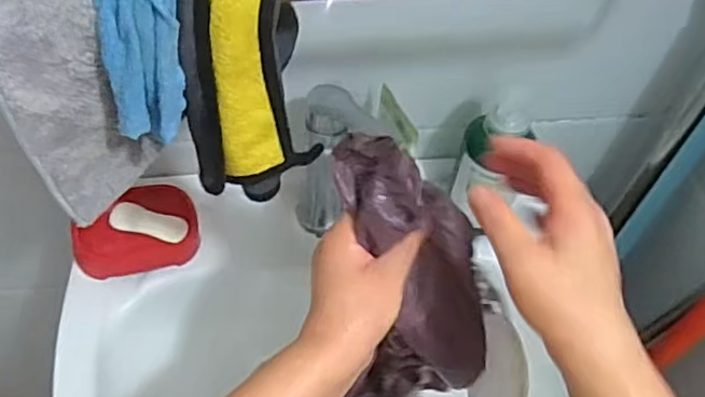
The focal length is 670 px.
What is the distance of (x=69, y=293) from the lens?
26.47 inches

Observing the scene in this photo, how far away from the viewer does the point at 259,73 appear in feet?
1.424

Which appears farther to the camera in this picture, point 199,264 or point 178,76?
point 199,264

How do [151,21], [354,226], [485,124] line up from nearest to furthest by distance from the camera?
[151,21]
[354,226]
[485,124]

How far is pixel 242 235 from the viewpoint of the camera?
0.753 m

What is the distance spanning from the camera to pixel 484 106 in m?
0.748

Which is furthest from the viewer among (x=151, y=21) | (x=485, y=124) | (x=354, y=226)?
(x=485, y=124)

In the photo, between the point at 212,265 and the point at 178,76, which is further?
the point at 212,265

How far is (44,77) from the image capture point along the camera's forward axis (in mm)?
413

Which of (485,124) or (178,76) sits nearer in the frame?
(178,76)

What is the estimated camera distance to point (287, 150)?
18.97 inches

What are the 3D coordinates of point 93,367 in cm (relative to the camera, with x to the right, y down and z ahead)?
(-26.0, 17.0, 65.6)

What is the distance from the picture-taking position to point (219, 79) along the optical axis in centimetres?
42.9

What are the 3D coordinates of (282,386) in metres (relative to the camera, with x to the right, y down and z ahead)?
(-0.042, 0.112, 0.401)

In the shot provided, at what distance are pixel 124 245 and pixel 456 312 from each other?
39.1cm

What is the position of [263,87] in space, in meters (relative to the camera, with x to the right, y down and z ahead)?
(-0.059, -0.073, 0.441)

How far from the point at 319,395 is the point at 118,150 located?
0.238 m

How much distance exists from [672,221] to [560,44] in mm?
246

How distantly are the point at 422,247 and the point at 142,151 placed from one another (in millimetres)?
234

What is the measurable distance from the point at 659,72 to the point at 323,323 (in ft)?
1.722

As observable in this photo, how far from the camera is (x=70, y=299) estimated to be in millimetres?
669

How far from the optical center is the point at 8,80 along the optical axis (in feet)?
1.321

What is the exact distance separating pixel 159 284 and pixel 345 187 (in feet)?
1.134
